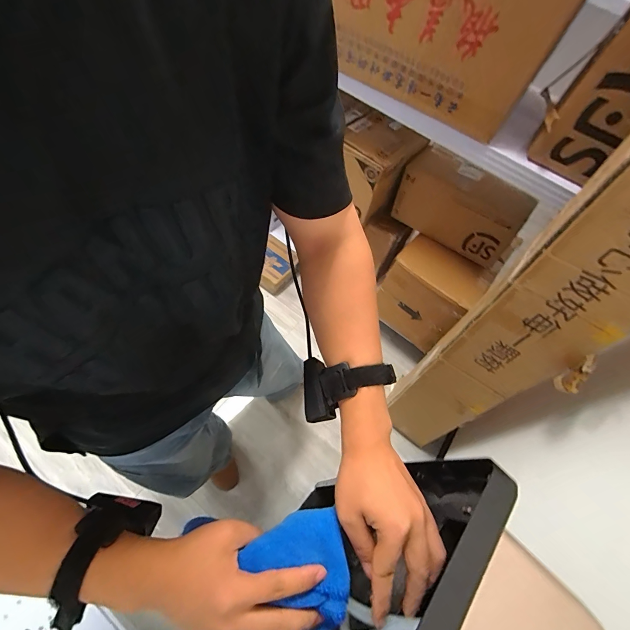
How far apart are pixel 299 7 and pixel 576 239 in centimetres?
53.7

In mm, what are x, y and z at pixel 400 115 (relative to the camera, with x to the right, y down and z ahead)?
(207, -484, 791)

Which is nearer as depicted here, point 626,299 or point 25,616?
point 626,299

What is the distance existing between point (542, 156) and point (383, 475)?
778 millimetres

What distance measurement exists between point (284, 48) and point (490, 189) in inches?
41.24

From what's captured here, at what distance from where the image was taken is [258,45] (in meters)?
0.196

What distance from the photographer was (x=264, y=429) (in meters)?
1.216

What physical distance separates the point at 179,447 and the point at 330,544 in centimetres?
38.9

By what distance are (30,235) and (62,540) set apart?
258 millimetres

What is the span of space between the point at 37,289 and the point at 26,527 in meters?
0.219

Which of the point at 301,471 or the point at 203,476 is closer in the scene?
the point at 203,476

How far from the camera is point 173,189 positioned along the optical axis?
0.207 metres

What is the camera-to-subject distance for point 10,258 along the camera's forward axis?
0.564 ft

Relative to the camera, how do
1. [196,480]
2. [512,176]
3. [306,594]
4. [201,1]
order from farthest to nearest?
[196,480] → [512,176] → [306,594] → [201,1]

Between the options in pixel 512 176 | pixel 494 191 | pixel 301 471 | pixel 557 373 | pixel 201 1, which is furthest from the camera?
pixel 301 471

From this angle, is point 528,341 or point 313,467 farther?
point 313,467

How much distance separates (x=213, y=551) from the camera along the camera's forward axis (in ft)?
0.953

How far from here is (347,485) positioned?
0.298 metres

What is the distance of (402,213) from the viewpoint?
122.1cm

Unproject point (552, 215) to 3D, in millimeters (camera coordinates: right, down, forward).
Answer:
(1355, -567, 1858)

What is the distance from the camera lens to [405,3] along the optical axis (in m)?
0.636

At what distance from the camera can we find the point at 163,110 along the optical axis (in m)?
0.184

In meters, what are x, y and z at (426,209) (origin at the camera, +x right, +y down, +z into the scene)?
(0.391, -0.371, 1.142)
